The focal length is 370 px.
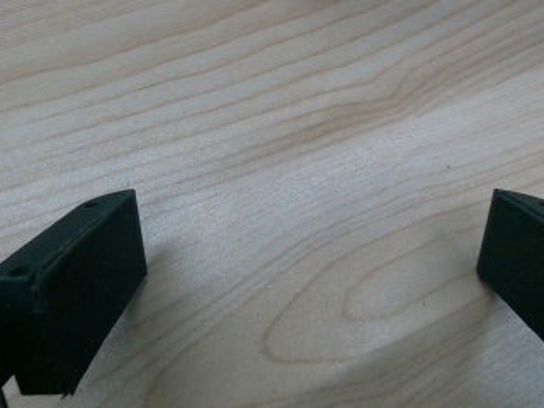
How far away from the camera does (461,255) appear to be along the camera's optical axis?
0.434 ft

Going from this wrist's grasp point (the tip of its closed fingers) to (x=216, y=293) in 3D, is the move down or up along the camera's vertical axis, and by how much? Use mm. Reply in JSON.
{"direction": "down", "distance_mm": 24}

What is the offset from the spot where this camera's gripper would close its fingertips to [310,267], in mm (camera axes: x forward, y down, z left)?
(18, 16, 0)

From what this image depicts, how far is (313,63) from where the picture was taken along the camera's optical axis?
175mm

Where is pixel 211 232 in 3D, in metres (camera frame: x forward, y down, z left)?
(0.136, 0.010, 0.022)

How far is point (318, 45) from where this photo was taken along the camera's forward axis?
0.181 metres

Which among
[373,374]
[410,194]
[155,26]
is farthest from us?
[155,26]

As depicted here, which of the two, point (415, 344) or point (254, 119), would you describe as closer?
point (415, 344)

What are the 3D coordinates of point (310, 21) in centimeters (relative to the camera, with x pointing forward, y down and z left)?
(18.9, -9.4, -2.0)

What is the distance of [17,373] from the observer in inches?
2.61

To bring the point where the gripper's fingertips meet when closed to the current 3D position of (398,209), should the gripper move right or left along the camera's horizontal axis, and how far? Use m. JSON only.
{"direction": "right", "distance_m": 0.036}

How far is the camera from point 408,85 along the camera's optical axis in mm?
170

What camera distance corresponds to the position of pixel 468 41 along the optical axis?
183 mm

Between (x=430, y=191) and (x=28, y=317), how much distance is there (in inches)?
5.31

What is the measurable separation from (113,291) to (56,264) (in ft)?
0.069

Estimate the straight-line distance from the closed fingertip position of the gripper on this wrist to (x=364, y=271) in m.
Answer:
0.032

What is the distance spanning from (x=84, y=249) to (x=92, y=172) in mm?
84

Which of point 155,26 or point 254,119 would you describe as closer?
point 254,119

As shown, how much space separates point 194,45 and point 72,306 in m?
0.146

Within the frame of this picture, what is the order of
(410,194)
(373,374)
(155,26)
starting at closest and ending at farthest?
(373,374)
(410,194)
(155,26)

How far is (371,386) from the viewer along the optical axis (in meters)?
0.113

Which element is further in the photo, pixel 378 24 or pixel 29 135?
pixel 378 24

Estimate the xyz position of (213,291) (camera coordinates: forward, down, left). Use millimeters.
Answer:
(126, 30, 20)

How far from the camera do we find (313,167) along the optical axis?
149 millimetres

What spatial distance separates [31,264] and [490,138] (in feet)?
0.554

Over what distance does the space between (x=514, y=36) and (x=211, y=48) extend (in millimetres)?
155

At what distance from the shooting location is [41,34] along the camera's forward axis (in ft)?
0.600
